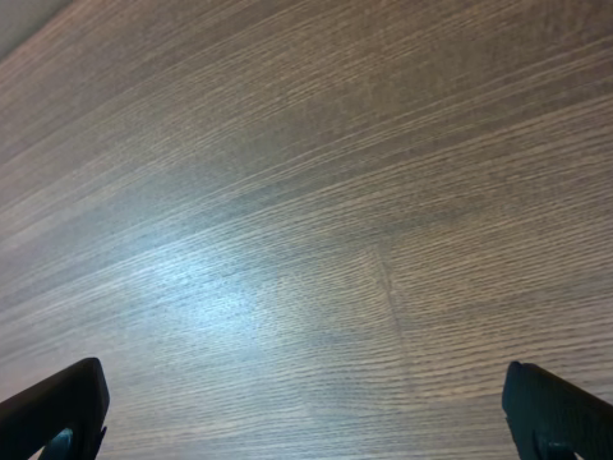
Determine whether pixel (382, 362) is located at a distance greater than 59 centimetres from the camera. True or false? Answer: false
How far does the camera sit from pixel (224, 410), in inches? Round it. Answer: 12
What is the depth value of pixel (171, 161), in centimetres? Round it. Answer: 32
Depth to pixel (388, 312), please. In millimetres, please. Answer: 256
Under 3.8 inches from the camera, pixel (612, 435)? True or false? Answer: true
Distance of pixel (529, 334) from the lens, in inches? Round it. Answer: 9
